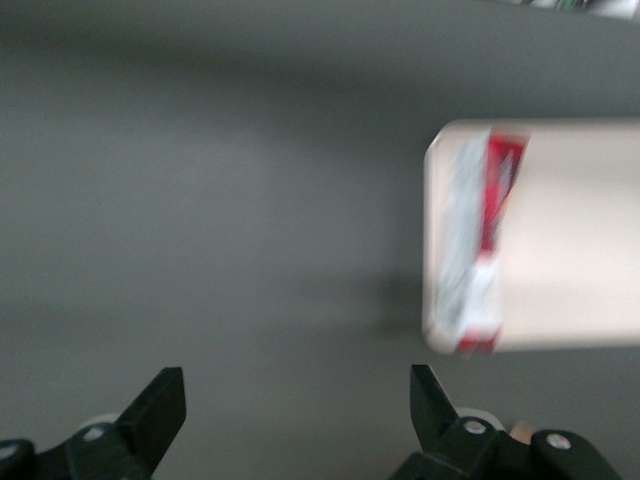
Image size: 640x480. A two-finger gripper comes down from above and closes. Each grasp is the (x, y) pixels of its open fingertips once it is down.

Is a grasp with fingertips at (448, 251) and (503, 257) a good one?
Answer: Yes

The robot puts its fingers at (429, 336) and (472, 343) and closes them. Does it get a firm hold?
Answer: No

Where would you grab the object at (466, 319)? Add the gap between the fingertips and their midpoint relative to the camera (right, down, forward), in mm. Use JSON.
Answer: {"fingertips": [[454, 255], [500, 233]], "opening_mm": 62, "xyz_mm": [184, -1, 461]}

